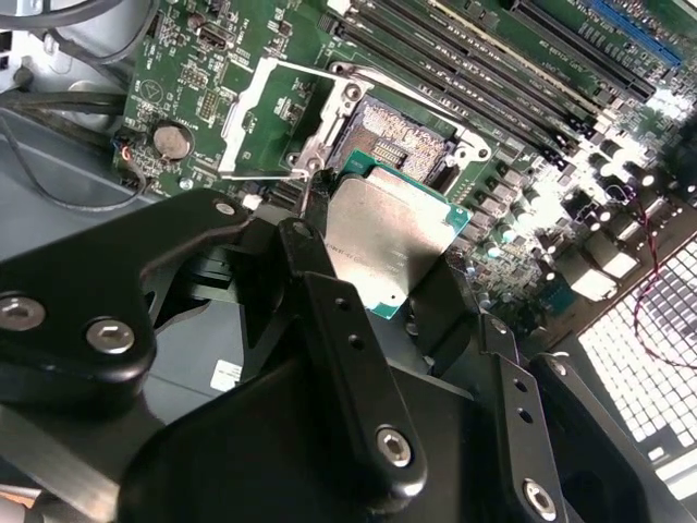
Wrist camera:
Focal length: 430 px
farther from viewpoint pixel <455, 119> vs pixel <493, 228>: pixel <493, 228>
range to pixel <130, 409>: 63 millimeters
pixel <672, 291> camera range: 235 millimeters
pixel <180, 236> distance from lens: 89 millimeters
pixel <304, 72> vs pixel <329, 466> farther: pixel <304, 72>
